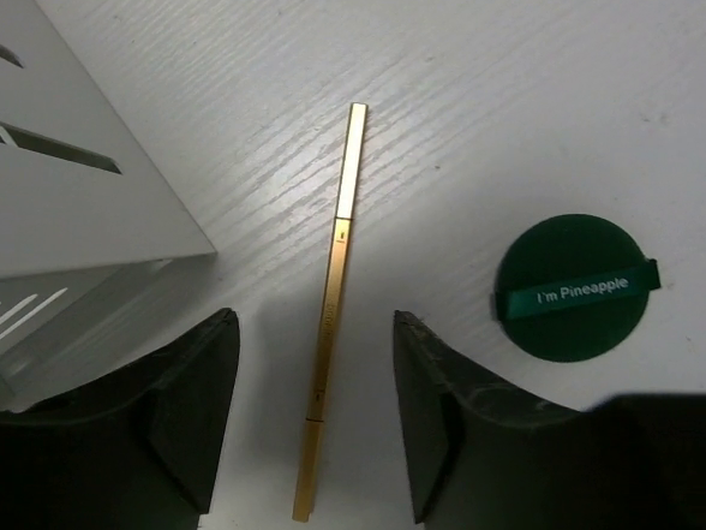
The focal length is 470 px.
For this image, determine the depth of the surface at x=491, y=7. From the lens, the surface at x=491, y=7 is about 16.4 cm away.
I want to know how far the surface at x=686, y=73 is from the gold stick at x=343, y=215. Measured point to point, the surface at x=686, y=73 and the gold stick at x=343, y=215 are 12.6 cm apart.
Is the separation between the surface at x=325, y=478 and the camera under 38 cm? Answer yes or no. Yes.
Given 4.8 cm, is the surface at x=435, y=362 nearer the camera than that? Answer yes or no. No.
